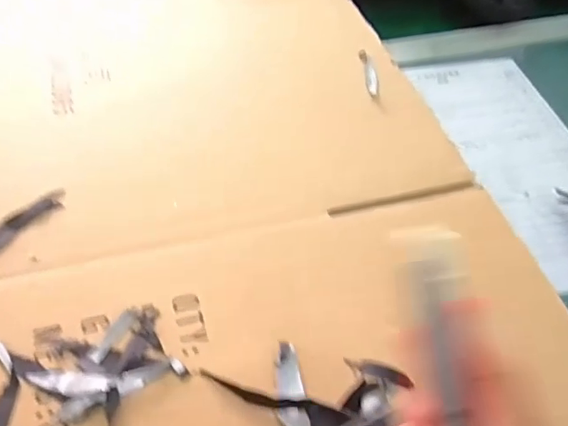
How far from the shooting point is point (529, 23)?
702 millimetres

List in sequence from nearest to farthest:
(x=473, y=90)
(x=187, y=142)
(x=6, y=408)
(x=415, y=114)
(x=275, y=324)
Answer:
(x=6, y=408)
(x=275, y=324)
(x=187, y=142)
(x=415, y=114)
(x=473, y=90)

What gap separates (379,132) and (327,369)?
0.804 feet

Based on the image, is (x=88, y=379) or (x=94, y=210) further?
(x=94, y=210)

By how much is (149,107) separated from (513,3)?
49.6cm

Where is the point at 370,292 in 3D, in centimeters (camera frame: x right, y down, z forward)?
(6.7, 6.2, 41.9)

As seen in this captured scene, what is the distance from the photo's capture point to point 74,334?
0.38m

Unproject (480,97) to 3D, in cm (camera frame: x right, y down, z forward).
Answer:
(21.6, -12.9, 59.2)

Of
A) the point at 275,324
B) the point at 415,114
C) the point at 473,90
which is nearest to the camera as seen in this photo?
the point at 275,324

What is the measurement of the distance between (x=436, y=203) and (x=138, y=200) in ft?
0.85

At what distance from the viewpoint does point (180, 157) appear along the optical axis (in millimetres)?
481

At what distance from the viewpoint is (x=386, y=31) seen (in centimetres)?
71.1

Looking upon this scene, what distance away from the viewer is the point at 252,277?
423 millimetres

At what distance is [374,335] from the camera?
39.8cm

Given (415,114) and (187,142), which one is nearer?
(187,142)

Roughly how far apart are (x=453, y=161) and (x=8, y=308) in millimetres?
403

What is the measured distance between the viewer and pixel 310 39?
1.997 ft

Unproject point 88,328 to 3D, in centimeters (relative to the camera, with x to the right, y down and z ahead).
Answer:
(-14.6, 8.5, 38.1)

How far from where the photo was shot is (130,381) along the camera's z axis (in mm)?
355

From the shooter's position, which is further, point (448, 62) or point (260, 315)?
point (448, 62)

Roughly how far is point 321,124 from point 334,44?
0.433 ft

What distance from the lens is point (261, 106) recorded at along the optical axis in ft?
1.78
